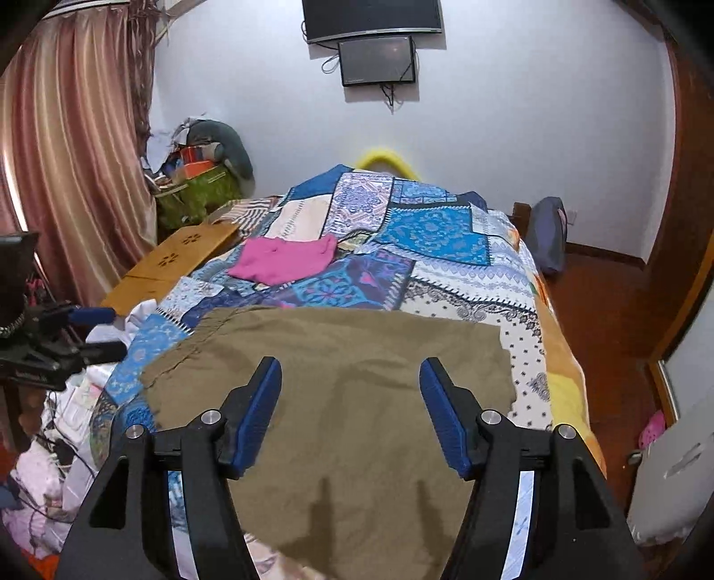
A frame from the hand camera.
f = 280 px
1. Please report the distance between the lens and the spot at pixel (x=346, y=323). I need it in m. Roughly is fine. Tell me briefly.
I'd estimate 0.3 m.
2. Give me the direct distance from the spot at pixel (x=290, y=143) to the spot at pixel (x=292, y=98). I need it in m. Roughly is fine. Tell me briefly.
About 0.3 m.
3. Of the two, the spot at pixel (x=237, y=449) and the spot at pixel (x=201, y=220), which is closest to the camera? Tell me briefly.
The spot at pixel (x=237, y=449), it seems.
